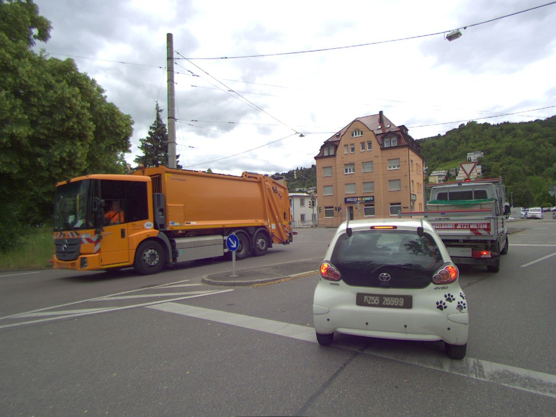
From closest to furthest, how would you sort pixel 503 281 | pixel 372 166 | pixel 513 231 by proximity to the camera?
pixel 503 281 < pixel 513 231 < pixel 372 166

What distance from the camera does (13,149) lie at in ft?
45.4

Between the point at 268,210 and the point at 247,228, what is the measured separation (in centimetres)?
161

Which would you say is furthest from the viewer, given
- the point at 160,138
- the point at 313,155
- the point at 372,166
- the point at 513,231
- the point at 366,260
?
the point at 313,155

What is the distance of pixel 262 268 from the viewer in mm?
9104

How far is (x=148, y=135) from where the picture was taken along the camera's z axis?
30.9 m

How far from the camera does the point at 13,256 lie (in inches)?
553

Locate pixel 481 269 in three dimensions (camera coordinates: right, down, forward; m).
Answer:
(4.90, 1.41, 8.27)

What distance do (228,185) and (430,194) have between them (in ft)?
23.3

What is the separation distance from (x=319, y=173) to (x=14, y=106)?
49824 millimetres

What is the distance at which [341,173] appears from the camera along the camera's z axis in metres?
57.5

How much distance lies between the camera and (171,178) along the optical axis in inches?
432

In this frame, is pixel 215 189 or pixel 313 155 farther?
pixel 313 155

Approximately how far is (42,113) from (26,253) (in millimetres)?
5827

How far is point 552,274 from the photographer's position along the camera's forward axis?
7.78m

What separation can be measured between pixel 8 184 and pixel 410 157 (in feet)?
173

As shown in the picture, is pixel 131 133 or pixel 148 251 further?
pixel 131 133

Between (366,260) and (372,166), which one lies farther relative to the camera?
(372,166)

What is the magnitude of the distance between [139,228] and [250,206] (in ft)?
16.5

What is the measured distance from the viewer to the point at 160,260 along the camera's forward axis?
1036cm

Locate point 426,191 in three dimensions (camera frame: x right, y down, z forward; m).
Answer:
(4.72, -0.51, 10.94)

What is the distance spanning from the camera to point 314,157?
60.3 m

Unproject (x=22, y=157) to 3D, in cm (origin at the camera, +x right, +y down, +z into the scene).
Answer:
(-1049, -199, 1400)
